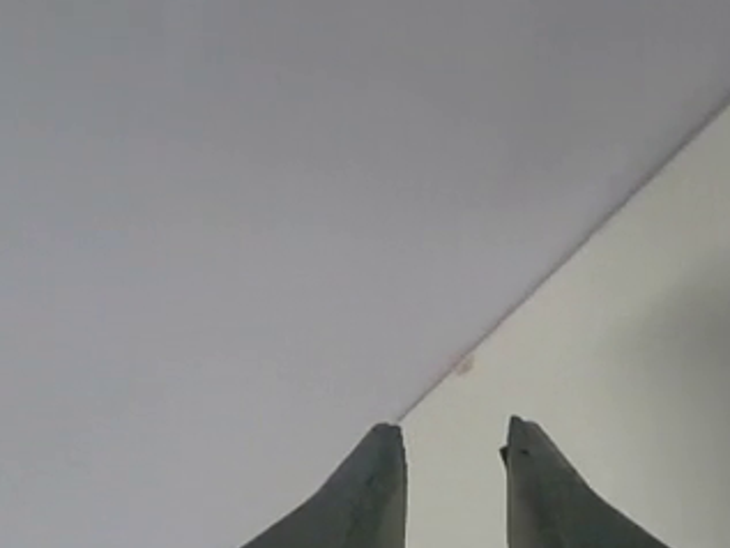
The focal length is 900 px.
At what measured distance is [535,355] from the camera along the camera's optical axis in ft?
0.759

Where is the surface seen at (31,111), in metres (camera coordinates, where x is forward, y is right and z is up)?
(0.145, -0.050, 0.024)

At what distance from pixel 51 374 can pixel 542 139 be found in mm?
128

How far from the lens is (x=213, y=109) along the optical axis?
150mm

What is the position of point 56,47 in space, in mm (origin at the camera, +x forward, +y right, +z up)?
(134, -43, 32)

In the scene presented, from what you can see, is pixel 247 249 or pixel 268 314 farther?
pixel 268 314

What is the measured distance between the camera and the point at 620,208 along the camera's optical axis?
197mm

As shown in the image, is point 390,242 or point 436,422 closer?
point 390,242

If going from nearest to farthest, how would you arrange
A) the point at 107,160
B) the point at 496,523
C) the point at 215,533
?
the point at 107,160
the point at 496,523
the point at 215,533

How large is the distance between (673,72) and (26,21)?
0.341ft

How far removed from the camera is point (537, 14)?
0.462 ft

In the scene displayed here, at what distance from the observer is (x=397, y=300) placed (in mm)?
217

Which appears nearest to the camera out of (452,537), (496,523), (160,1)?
(160,1)

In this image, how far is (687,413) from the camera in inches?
7.06

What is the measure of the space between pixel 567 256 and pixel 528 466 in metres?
0.104

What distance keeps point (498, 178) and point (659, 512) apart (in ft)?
0.267

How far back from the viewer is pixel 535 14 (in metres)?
0.141

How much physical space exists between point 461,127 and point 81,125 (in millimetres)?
63

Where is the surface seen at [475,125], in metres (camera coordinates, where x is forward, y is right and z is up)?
(0.162, 0.020, 0.026)

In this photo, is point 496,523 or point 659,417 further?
point 496,523

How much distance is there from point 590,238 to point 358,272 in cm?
5.5

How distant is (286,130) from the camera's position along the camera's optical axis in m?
0.156

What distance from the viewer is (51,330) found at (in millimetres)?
203
